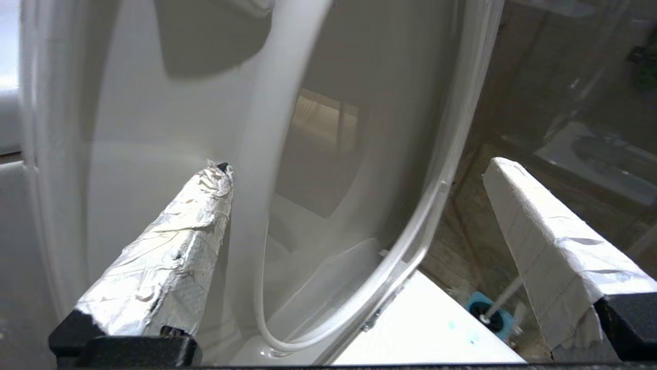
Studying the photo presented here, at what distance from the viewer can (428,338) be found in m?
0.39

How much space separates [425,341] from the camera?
1.283 feet
